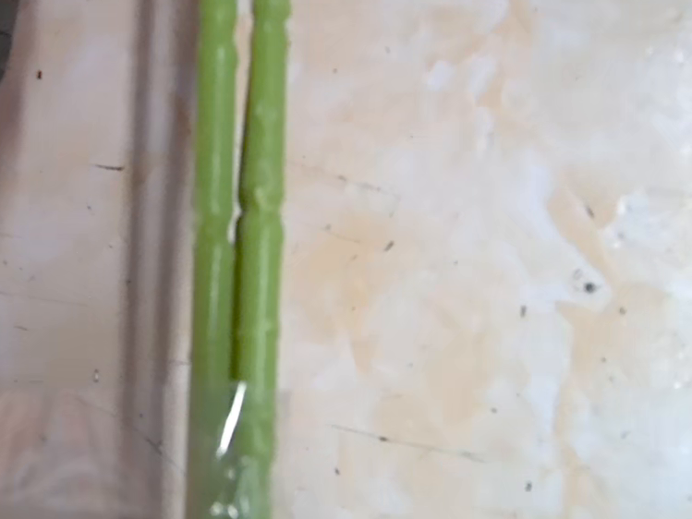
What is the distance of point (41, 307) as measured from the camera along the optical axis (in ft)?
0.474

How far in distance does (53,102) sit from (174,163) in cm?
3.8

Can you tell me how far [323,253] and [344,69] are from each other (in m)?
0.040

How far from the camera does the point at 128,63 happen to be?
0.504 feet

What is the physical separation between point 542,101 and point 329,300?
0.059 m

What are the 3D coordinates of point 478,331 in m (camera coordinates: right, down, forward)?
(0.026, 0.015, 0.138)

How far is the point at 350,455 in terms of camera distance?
134mm

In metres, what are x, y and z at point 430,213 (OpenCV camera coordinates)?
(0.017, -0.009, 0.142)

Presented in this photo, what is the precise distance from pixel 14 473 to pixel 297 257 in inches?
3.38

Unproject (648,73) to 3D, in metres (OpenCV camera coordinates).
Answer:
(0.058, -0.034, 0.145)

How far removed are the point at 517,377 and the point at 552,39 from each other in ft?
0.220

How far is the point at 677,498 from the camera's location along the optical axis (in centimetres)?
13.0

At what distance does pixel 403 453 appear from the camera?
134 millimetres

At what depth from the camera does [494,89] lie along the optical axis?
0.146m

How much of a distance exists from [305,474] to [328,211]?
0.180 ft

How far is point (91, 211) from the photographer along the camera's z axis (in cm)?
14.8

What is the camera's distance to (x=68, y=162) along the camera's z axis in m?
0.150

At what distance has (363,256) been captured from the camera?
142mm
